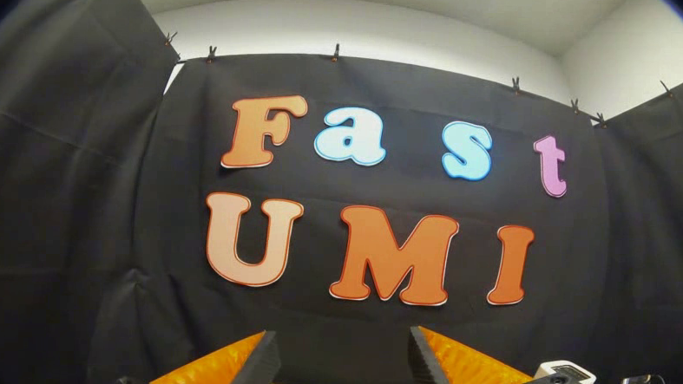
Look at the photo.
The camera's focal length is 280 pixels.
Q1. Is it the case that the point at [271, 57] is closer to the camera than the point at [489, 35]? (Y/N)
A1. Y

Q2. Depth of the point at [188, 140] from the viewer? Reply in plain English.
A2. The point at [188, 140] has a depth from the camera of 35.4 in.

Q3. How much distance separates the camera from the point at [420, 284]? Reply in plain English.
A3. Measured from the camera, the point at [420, 284] is 28.4 in away.

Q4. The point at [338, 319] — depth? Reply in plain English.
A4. Along the camera's viewing axis, the point at [338, 319] is 28.0 in out.

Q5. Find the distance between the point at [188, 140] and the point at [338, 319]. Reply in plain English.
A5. The actual distance between the point at [188, 140] and the point at [338, 319] is close to 33.9 in.

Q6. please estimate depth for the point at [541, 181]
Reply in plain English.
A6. The distance from the camera to the point at [541, 181] comes out to 32.7 in.

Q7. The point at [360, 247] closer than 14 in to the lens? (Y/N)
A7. N

